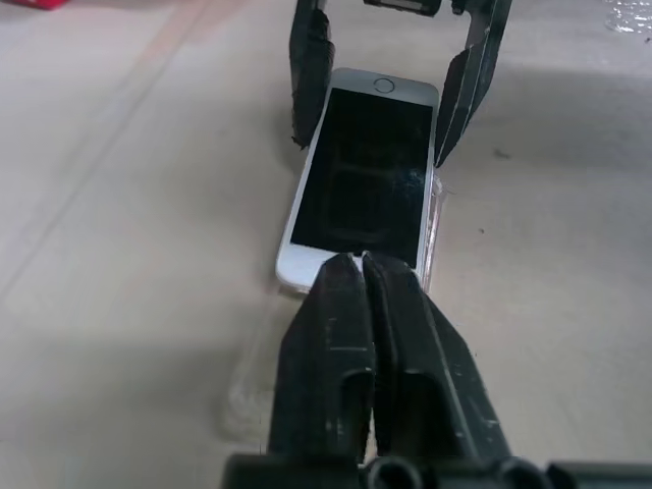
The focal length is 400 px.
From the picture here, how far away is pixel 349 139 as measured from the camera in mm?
174

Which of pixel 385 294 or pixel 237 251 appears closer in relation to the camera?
pixel 385 294

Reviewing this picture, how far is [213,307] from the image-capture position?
0.477 feet

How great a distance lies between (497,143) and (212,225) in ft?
0.458

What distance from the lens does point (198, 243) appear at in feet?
0.534

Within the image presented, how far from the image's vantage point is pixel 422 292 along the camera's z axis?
7.4 cm

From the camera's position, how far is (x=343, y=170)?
167 mm

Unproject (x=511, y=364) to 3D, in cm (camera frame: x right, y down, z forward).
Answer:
(6.1, 3.9, 13.1)

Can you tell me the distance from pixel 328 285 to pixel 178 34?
0.262 meters

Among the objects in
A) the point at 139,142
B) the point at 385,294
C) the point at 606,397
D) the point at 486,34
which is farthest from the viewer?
the point at 139,142

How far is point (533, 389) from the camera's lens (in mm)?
126

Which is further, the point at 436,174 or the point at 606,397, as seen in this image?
the point at 436,174

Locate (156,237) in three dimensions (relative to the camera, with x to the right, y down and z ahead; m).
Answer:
(-0.070, -0.003, 0.166)

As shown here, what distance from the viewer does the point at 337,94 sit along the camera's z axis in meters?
0.184

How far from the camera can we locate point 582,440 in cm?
11.6

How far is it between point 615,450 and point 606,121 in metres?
0.162

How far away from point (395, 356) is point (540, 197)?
14.3cm

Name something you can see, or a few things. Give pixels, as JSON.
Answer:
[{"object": "clear plastic phone case", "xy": [250, 382]}]
